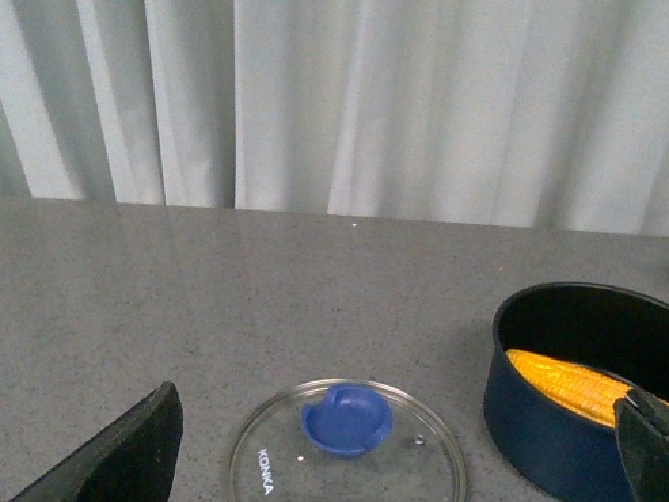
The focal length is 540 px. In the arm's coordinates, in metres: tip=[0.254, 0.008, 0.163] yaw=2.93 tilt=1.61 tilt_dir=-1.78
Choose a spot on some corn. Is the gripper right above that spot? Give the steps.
Corn: pixel (584, 391)
Where the gripper would land: below the image
Offset right in the image ≈ 0.169 m
Offset up in the image ≈ 0.227 m
Image right, in the arm's axes = (cos(yaw), sin(yaw)) = (cos(2.93), sin(2.93)) = (-0.978, 0.210)
Image up, in the arm's axes = (-sin(yaw), cos(yaw)) = (-0.210, -0.978)
Move = offset right · image right + offset up · image up = 0.169 · (-0.978, 0.210) + 0.227 · (-0.210, -0.978) = (-0.213, -0.187) m
Target = tip + move = (0.254, 0.008) + (-0.213, -0.187) = (0.041, -0.179) m
Length of the move = √((-0.213)² + (-0.187)²) = 0.283 m
Lined up (within 0.02 m)? 0.283 ≥ 0.02, so no
